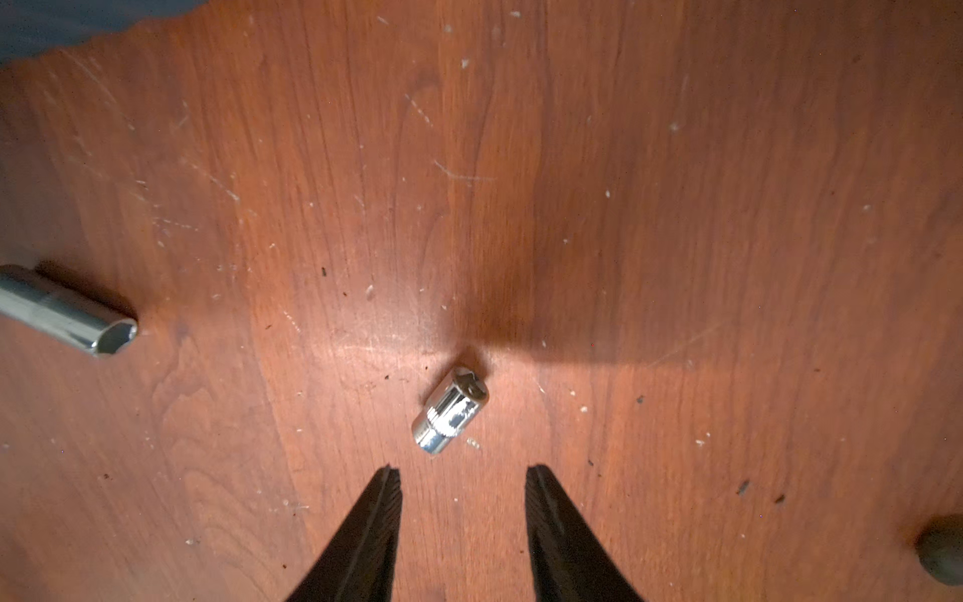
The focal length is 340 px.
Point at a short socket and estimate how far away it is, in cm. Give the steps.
Pixel: (459, 398)
Opposite edges: (418, 444), (477, 376)
Span in pixels = √((477 - 418)² + (444 - 376)²) = 90 px
Real span ≈ 3.1 cm
Depth = focal length × real span / span in pixels = 340 × 3.1 / 90 = 11.7 cm
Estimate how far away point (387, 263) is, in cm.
11.8
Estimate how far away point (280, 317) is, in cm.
12.9
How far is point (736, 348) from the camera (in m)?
0.116
